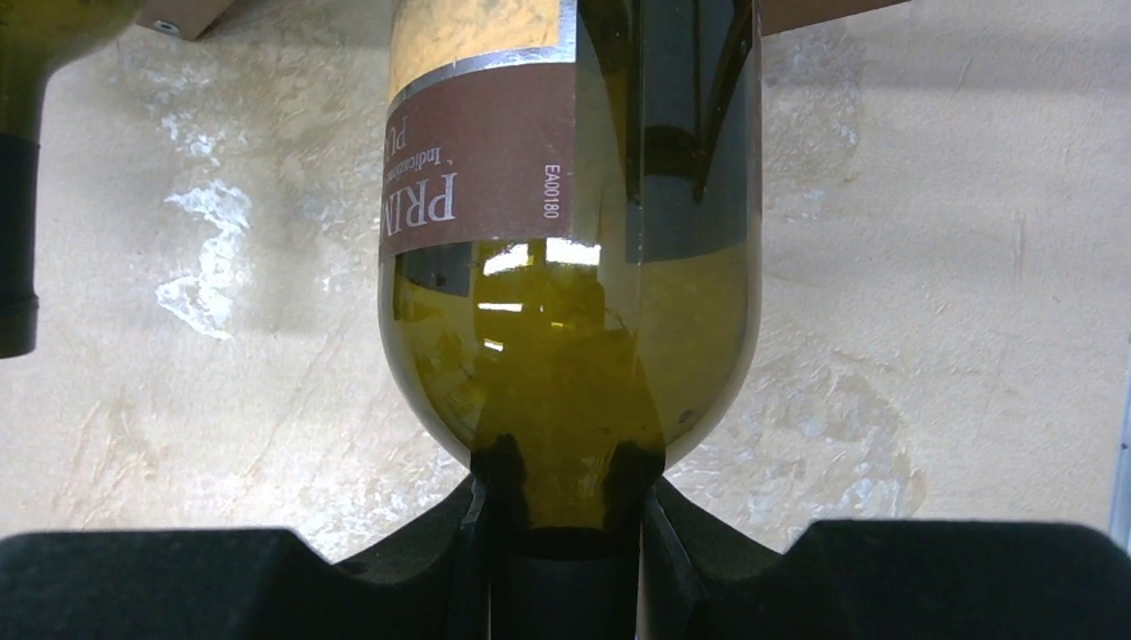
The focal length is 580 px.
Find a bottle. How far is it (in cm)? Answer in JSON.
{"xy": [571, 207], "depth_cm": 8.3}
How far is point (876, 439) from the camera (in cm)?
21.7
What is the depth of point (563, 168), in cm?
8.2
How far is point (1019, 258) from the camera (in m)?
0.210
